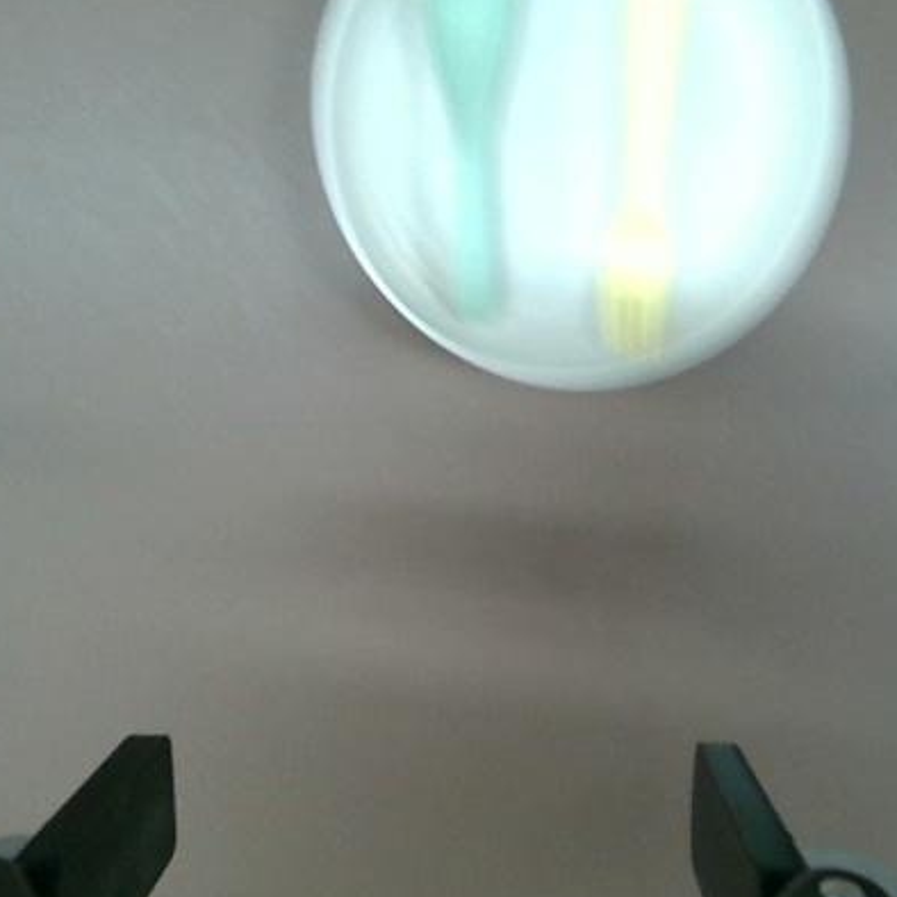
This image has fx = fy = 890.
gripper has to go right for the plate at (768, 108)? Format: JSON
=> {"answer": true}
how far in front of the tool tip is the plate at (768, 108), along the approach
Answer in inches. Format: JSON
=> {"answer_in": 8.1}
